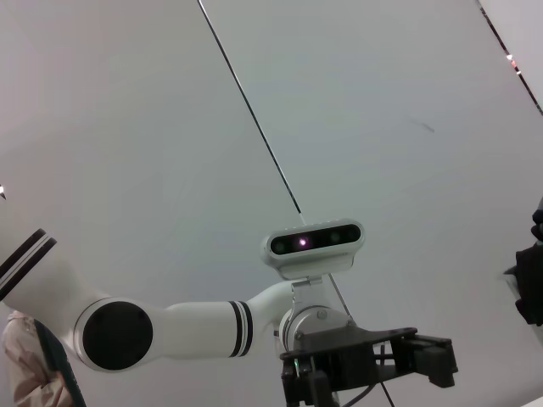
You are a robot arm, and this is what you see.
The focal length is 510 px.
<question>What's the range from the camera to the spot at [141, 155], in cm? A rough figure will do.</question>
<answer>That's 78 centimetres.</answer>
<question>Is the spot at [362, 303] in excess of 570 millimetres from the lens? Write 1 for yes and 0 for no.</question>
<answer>1</answer>
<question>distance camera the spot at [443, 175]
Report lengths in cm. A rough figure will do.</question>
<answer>The camera is 79 centimetres from the spot at [443, 175].</answer>
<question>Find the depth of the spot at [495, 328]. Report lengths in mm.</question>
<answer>Maybe 759 millimetres.</answer>
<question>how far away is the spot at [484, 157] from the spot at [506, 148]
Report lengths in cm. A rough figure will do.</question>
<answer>Roughly 3 centimetres.</answer>
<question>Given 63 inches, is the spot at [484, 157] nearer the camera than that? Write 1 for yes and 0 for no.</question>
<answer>1</answer>
